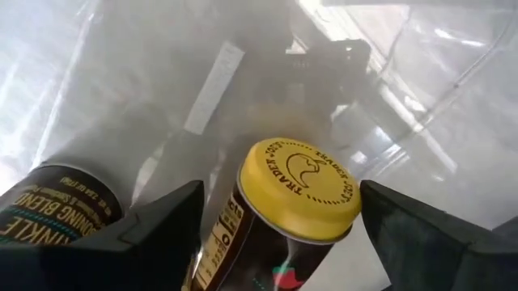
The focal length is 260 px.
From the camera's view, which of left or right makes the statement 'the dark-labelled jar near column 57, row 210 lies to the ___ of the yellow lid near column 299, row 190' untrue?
Right
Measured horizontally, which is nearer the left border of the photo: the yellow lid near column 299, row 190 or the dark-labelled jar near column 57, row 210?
The dark-labelled jar
